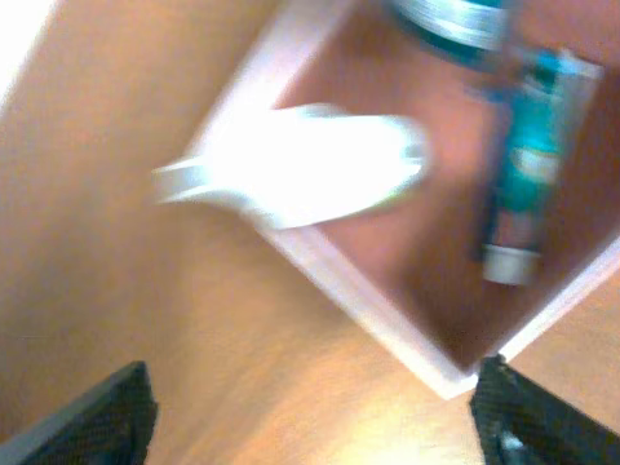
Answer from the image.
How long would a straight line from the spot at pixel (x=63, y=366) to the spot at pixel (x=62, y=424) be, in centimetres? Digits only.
40.4
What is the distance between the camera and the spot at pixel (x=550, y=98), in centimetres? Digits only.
24.8
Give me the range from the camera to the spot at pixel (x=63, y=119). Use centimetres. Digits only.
38.1
